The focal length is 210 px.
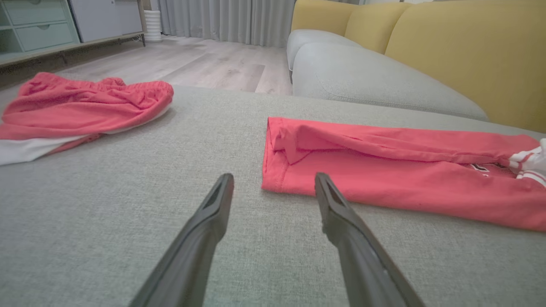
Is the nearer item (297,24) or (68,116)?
(68,116)

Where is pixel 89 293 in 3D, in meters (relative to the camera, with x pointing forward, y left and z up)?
(0.121, 0.112, -0.080)

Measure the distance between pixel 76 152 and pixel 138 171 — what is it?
88 mm

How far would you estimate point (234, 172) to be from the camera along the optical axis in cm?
20.4

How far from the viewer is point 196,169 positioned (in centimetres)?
20.4

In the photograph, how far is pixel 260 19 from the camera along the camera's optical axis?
10.399 feet

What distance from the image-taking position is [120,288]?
0.410 feet

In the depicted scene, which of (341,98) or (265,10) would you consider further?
(265,10)

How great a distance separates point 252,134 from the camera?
26.2cm

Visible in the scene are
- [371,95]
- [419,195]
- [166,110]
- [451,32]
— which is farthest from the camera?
[451,32]

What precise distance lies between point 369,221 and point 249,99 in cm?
28.2

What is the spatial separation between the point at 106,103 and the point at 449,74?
45.41 inches

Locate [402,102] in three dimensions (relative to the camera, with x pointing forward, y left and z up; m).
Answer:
(0.588, -0.370, 0.173)

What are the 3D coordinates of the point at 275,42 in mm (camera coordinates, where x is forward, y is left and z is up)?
(3339, -43, 1948)

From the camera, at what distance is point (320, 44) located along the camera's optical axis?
126.1 cm

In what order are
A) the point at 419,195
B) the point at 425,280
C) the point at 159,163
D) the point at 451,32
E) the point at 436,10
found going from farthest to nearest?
1. the point at 436,10
2. the point at 451,32
3. the point at 159,163
4. the point at 419,195
5. the point at 425,280

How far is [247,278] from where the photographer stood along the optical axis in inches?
5.35

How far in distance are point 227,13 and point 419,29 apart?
9.815 feet

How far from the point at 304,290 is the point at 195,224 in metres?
0.10

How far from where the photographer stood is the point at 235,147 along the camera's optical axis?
236 mm

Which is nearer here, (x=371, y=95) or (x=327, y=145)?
(x=327, y=145)

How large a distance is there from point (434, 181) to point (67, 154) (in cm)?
37.8

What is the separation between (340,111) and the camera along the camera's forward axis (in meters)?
0.35
